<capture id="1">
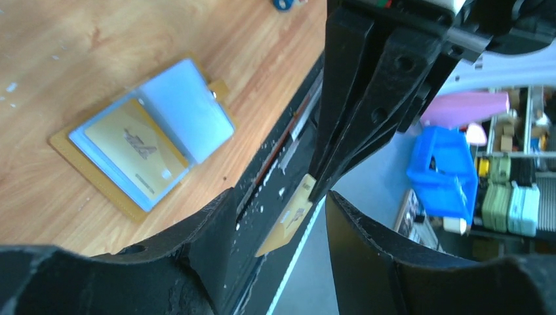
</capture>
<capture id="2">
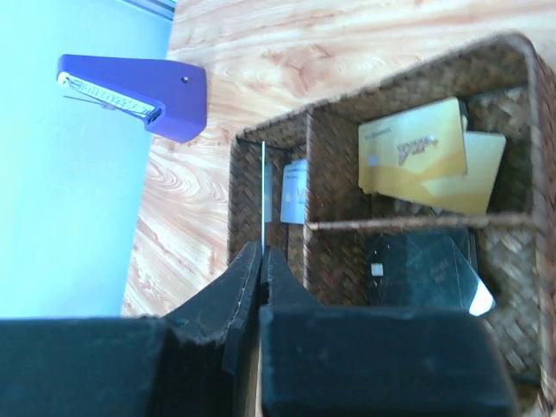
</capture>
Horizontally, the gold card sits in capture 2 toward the right.
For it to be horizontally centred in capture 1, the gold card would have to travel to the right.
